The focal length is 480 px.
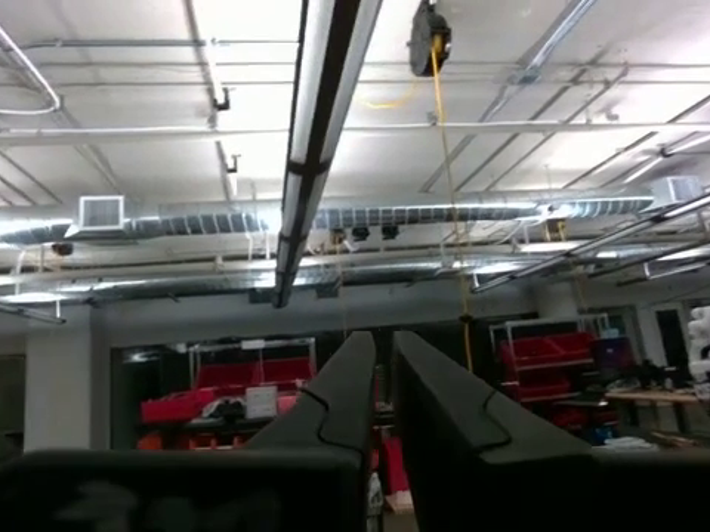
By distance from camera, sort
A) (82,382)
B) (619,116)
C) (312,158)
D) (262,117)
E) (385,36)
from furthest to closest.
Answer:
(82,382) → (619,116) → (262,117) → (385,36) → (312,158)

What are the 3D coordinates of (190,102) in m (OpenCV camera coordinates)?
(-1.074, -1.061, 3.057)

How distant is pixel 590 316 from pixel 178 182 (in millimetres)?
4532

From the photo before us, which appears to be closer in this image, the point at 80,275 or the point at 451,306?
the point at 80,275

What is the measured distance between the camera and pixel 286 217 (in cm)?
303.6

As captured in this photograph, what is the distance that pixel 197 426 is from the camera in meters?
2.28

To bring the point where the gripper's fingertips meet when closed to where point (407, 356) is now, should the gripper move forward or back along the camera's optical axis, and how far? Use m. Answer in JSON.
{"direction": "back", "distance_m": 0.019}

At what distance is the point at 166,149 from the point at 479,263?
351.3cm

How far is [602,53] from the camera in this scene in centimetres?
310.4

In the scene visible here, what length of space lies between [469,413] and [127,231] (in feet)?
14.65

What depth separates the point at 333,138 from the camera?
205.4cm

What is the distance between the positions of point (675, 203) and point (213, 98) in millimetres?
4508

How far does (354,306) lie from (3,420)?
143.60 inches

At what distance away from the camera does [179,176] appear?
153.19 inches

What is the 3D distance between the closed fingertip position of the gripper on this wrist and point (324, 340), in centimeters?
515.0

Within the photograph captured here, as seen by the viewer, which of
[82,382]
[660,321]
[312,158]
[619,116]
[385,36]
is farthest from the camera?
[660,321]

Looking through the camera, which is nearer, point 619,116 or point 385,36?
point 385,36

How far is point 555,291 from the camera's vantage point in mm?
5634

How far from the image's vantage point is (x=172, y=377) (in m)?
4.88

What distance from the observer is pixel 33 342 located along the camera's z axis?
4703 mm

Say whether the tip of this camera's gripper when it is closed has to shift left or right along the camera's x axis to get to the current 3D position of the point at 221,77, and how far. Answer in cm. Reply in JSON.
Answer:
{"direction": "left", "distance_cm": 81.9}

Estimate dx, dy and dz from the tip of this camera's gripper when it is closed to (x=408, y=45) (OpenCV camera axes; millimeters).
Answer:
(288, -1236, 2538)

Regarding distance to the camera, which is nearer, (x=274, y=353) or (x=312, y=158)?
(x=312, y=158)

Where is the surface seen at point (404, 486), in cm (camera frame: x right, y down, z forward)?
(25.9, 116.7, 251.9)

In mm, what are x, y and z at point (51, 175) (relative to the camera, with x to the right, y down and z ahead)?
(-2379, -712, 3614)

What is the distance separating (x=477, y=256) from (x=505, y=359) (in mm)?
1264

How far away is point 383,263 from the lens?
5.22 metres
